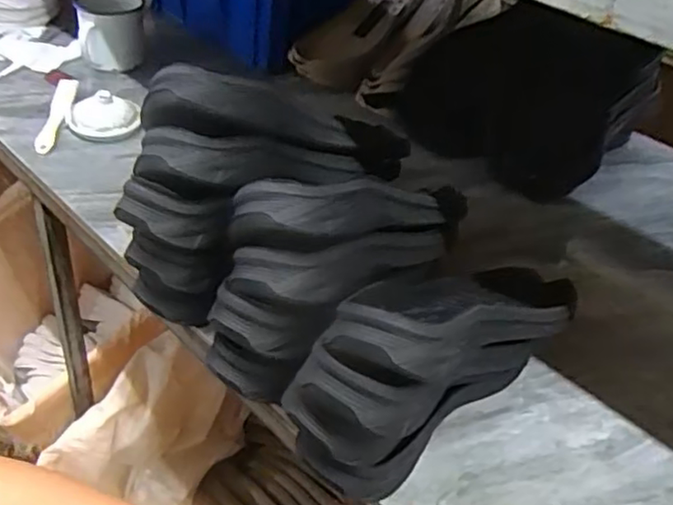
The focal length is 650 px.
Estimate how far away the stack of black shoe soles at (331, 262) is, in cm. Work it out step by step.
Edge pixels: (227, 384), (451, 187)
Physical span across the line of sight ≈ 26.7 cm
Apparent span = √((451 − 227)² + (384 − 187)²) = 298 px
Depth = focal length × physical span ÷ apparent span = 650 × 26.7 ÷ 298 = 58.2 cm
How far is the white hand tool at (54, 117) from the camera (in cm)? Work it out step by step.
Edge pixels: (70, 79), (41, 155)
Physical span across the line of sight ≈ 11.9 cm
Apparent span = √((70 − 41)² + (155 − 79)²) = 81 px
Depth = focal length × physical span ÷ apparent span = 650 × 11.9 ÷ 81 = 95.5 cm
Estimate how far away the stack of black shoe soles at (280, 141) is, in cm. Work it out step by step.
Edge pixels: (152, 77), (398, 174)
Physical span across the line of sight ≈ 25.1 cm
Apparent span = √((398 − 152)² + (174 − 77)²) = 264 px
Depth = focal length × physical span ÷ apparent span = 650 × 25.1 ÷ 264 = 61.8 cm
